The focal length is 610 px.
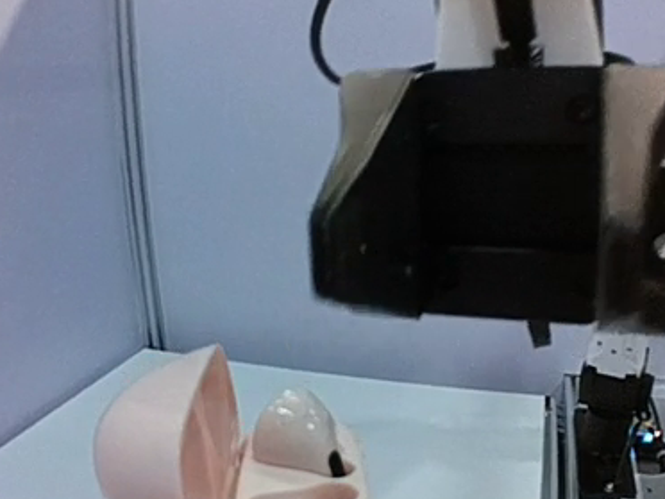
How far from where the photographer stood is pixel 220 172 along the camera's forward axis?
3.267ft

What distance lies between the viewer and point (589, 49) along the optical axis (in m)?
0.206

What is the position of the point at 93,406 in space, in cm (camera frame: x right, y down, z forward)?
(-36.2, 24.0, 85.6)

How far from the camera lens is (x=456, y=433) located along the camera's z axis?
0.771 m

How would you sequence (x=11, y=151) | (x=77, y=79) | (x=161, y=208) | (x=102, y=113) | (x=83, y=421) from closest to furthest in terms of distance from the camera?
1. (x=11, y=151)
2. (x=83, y=421)
3. (x=77, y=79)
4. (x=102, y=113)
5. (x=161, y=208)

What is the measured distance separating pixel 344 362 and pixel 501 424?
314mm

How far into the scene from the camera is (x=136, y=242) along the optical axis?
1.060 metres

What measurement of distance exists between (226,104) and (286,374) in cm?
45.0

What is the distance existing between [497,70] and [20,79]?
807 mm

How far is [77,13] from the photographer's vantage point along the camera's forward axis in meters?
0.864

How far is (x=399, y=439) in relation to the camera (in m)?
0.768

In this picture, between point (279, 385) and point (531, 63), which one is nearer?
point (531, 63)

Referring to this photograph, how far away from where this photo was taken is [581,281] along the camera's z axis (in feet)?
0.498

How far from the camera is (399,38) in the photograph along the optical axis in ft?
2.804

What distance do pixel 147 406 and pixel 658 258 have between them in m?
0.115

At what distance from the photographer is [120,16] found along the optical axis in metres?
0.957

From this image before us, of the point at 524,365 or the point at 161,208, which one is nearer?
the point at 524,365

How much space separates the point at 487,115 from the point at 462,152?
1.3cm

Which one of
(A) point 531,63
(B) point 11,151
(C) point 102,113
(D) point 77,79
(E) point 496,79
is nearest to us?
(E) point 496,79

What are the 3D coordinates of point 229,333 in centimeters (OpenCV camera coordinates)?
(-18.3, 15.0, 107.1)

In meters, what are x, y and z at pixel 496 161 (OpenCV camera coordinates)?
(0.044, -0.024, 0.159)

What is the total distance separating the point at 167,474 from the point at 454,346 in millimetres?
910

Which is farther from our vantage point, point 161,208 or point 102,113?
point 161,208
